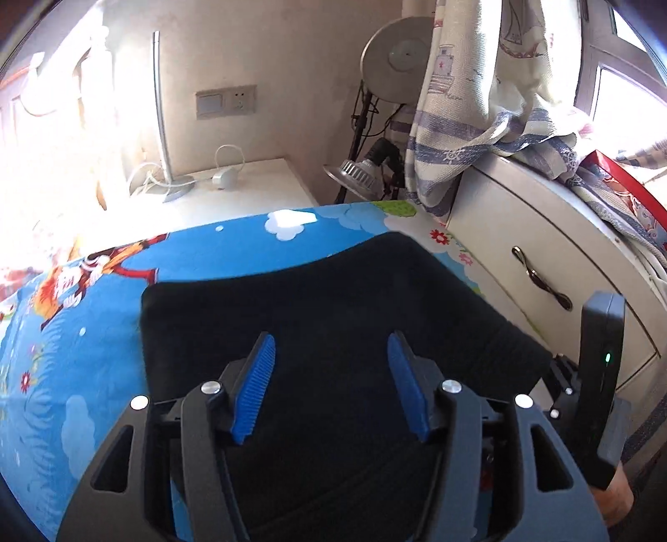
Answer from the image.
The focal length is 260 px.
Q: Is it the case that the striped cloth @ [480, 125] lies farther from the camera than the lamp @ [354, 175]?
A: No
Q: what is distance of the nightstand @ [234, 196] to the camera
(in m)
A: 0.527 m
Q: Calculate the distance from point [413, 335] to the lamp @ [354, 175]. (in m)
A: 0.439 m
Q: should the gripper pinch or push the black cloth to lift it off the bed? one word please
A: pinch
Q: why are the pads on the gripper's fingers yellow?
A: they aren't yellow, the pads on the gripper's fingers are blue.
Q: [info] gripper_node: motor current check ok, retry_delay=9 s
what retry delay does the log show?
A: the log shows a retry delay of 9 s.
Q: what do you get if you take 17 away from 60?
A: 60 minus 17 is 43.
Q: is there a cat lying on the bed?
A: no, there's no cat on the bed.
